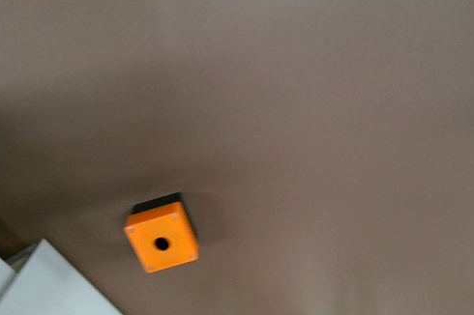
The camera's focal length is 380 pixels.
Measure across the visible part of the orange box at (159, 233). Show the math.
Physical span ≈ 9.8 cm
Opposite edges: (150, 200), (170, 267)
Apparent span = √((170 - 150)² + (267 - 200)²) = 70 px
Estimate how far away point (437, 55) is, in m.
0.477
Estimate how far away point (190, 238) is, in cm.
50.0
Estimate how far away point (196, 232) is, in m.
0.560
